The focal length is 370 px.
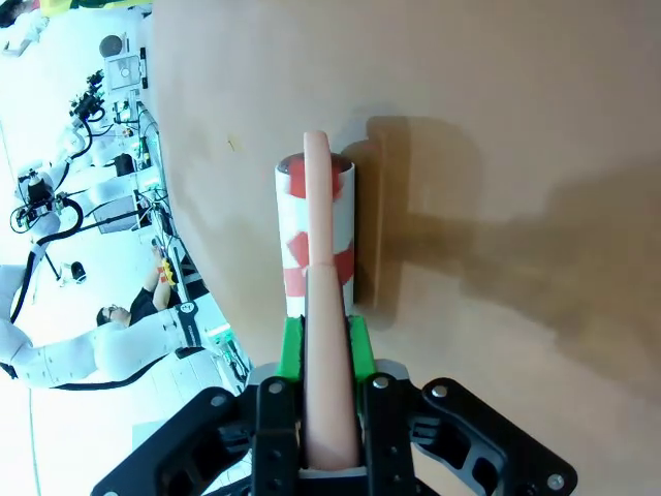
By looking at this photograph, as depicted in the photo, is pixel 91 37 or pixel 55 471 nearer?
pixel 55 471

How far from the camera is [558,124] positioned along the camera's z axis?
0.110 meters

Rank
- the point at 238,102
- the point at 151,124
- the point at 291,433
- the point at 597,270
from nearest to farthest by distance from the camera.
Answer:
the point at 291,433 < the point at 597,270 < the point at 238,102 < the point at 151,124

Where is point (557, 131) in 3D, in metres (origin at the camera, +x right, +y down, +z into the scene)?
(0.081, -0.044, 0.111)

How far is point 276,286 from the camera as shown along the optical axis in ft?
1.272

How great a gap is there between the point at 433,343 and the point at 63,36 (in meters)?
5.715

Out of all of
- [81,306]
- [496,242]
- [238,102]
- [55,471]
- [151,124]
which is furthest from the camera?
[81,306]

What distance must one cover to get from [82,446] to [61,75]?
448.8cm

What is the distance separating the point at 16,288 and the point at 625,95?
46.67 inches

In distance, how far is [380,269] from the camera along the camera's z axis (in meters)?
0.226

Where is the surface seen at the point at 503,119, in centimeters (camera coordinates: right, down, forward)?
(6.7, -5.3, 12.9)

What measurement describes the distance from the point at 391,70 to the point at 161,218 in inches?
83.43

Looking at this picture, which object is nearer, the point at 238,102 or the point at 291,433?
the point at 291,433

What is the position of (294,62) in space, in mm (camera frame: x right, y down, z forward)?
(-26, -137, 241)

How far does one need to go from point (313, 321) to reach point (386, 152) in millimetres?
102

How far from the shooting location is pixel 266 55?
0.272 meters

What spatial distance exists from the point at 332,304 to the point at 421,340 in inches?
3.47

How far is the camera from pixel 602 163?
100 millimetres

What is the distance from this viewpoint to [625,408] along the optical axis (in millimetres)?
106

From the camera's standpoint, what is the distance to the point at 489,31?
0.391 feet

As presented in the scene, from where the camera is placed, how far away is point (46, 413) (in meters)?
2.573

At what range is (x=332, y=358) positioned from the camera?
12.2 cm

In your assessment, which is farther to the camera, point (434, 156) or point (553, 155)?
point (434, 156)
